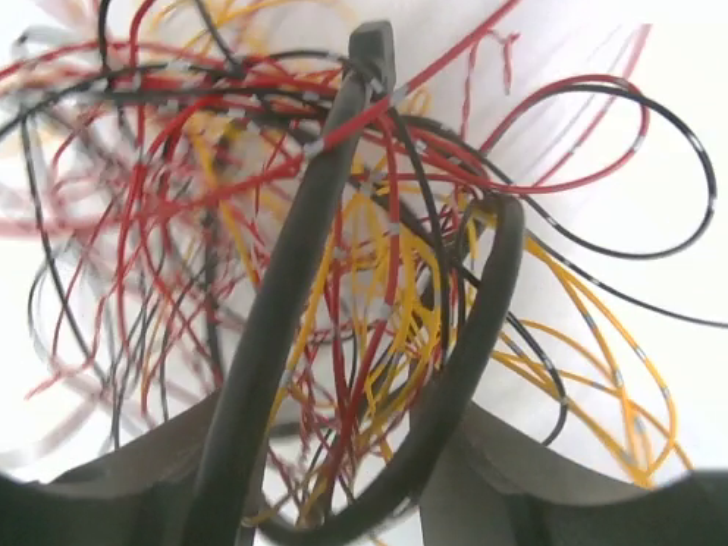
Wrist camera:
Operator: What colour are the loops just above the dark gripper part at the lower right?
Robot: Yellow
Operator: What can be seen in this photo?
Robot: Tangled wires and gripper parts
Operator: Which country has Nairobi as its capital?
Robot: Kenya
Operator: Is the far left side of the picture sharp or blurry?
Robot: Blurry
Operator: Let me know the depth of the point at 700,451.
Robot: 23.0 centimeters
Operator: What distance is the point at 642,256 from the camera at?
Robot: 22.0 centimeters
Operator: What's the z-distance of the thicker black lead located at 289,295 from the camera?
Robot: 9.2 centimeters
